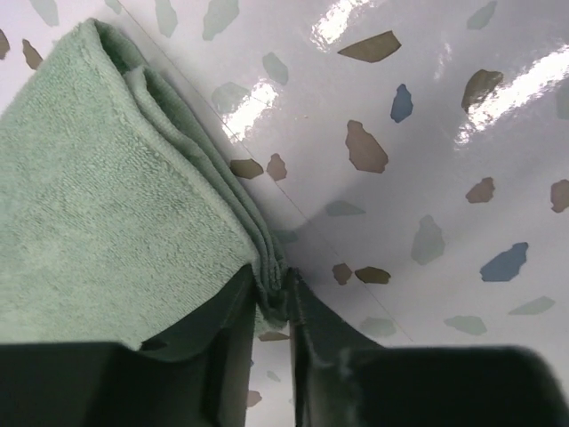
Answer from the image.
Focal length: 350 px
- The surface at <421, 195> or the surface at <46, 181>: which one is nearer the camera?
= surface at <421, 195>
- Camera distance of the surface at <497, 331> (centimeters)? Roughly is fine.
= 14
- Depth reading at the surface at <298, 70> (centimeters)? Roughly is fine.
= 12
- Say how far the surface at <46, 181> is from the surface at <298, 70>. (Unit: centimeters) Roughly is fine.
= 12
- What's the depth of the surface at <220, 233> in this frame (centimeters)? Roughly is fine.
= 14
